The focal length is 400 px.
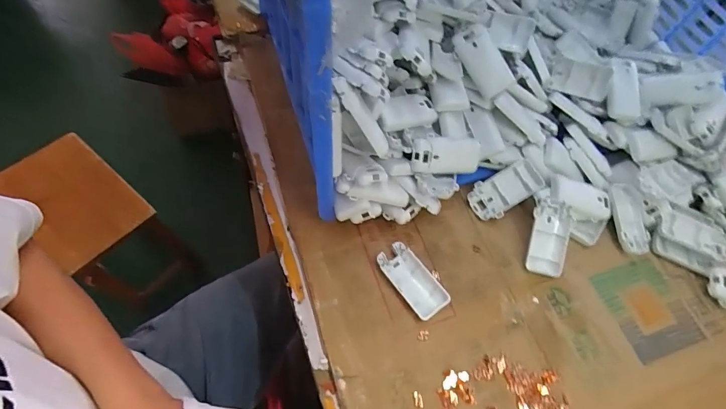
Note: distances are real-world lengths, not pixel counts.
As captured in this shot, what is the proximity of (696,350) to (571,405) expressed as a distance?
0.18 metres

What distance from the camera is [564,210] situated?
1.662ft

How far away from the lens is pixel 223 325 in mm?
541

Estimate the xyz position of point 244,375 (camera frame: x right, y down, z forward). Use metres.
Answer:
(-0.167, 0.240, 0.562)

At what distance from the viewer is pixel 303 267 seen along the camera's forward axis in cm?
49.2

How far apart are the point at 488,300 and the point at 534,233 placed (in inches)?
4.13

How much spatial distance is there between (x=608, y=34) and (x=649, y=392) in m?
0.54

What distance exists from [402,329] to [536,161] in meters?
0.28

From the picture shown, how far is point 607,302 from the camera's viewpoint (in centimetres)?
49.7

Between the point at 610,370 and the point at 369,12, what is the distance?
0.49 metres

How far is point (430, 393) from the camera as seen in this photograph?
0.43 meters

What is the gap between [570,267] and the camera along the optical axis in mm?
509

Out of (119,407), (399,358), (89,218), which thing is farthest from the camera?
(89,218)

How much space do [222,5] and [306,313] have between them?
20.47 inches

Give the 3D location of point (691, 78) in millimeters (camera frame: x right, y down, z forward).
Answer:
(445, -171, 542)

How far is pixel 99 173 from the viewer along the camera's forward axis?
32.99 inches

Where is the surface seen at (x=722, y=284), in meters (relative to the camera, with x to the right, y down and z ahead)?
(0.445, 0.099, 0.495)

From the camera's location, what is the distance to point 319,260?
494mm

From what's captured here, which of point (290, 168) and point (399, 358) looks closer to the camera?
point (399, 358)

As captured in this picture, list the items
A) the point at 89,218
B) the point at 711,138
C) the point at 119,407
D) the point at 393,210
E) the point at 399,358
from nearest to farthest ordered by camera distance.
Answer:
1. the point at 119,407
2. the point at 399,358
3. the point at 393,210
4. the point at 711,138
5. the point at 89,218

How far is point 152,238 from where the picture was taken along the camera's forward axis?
0.98 meters

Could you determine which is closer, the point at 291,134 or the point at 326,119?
the point at 326,119
